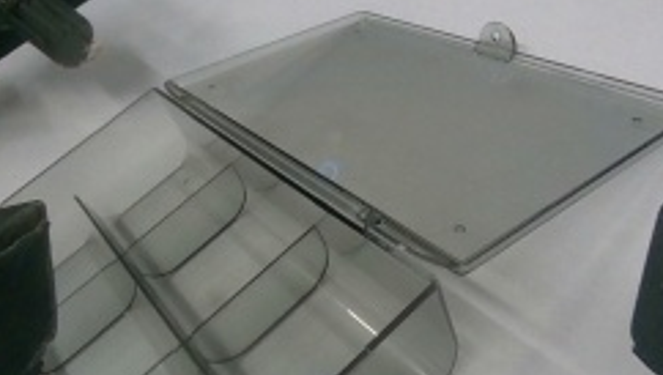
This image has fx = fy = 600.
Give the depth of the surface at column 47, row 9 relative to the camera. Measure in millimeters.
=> 319 millimeters
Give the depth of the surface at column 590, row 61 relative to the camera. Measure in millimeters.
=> 256 millimeters
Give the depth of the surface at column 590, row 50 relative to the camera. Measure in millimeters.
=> 261 millimeters
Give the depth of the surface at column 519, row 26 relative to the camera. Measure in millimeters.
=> 289 millimeters
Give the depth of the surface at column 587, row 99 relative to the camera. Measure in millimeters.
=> 241 millimeters
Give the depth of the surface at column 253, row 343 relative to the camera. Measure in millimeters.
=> 211 millimeters
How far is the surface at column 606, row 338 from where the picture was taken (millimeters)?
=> 175 millimeters
